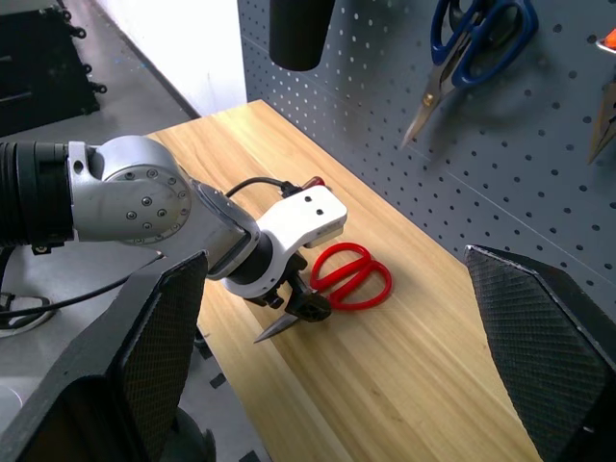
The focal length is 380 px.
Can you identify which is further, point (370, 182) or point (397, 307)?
point (370, 182)

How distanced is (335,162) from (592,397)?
553 mm

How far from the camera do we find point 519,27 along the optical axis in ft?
0.905

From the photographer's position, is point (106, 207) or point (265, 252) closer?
point (106, 207)

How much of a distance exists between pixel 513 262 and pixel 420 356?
0.325 metres

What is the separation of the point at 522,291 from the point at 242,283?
274 mm

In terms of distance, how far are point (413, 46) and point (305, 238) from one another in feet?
0.752

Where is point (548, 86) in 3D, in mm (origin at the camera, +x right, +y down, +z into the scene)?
(193, -113, 296)

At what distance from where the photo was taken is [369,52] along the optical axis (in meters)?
0.440

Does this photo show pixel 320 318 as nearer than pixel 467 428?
No

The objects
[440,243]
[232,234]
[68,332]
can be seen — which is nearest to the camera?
[232,234]

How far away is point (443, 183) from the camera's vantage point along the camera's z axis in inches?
17.28

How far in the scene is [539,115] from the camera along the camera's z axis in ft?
1.022

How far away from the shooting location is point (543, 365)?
0.072 metres

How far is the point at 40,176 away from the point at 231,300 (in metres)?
0.250

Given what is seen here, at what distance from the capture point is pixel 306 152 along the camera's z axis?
0.611 metres

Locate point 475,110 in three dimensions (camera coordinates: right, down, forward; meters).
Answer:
(0.163, -0.113, 0.358)

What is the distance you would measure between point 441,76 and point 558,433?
0.317m

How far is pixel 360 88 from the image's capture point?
0.482 m

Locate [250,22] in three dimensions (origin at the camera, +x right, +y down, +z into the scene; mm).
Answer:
(-93, -355, 647)

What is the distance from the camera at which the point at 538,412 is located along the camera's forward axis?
74mm

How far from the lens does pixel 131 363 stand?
2.41 inches

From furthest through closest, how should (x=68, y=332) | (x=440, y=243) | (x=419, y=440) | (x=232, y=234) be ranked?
1. (x=68, y=332)
2. (x=440, y=243)
3. (x=419, y=440)
4. (x=232, y=234)
